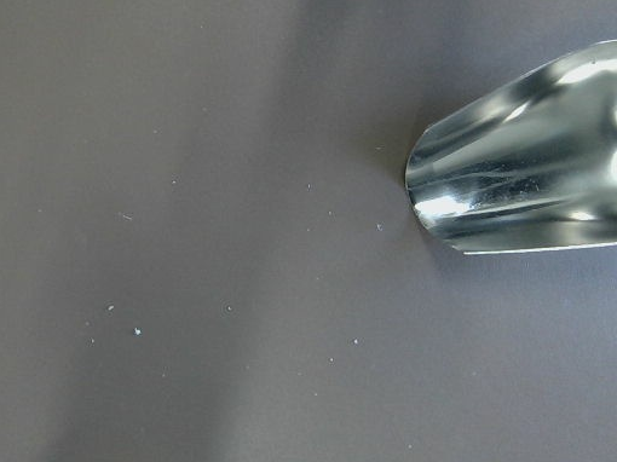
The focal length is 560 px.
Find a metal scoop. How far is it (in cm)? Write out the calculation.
Pixel: (540, 173)
Opposite edges: (519, 78), (527, 252)
Size in the image = √((527 − 519)² + (252 − 78)²) = 174 px
Real size ≈ 9.1 cm
Distance = focal length × real size / size in the image = 560 × 9.1 / 174 = 29.3 cm
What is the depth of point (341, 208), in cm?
31.1
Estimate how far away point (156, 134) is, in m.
0.32
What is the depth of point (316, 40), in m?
0.32
